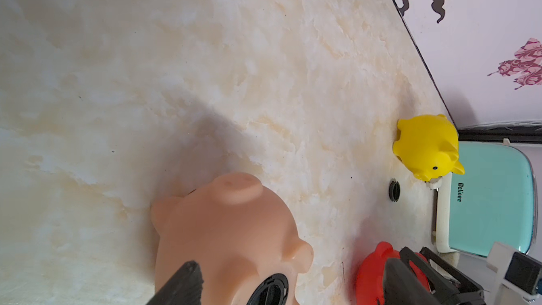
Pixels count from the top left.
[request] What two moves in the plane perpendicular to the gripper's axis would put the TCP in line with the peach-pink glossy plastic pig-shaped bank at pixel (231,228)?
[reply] The sideways and vertical offset from the gripper's axis to the peach-pink glossy plastic pig-shaped bank at pixel (231,228) is 0.036 metres left and 0.042 metres down.
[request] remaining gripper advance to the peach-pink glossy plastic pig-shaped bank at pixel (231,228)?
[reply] The along-axis distance from the fingertips to the peach-pink glossy plastic pig-shaped bank at pixel (231,228) works out to 0.060 metres.
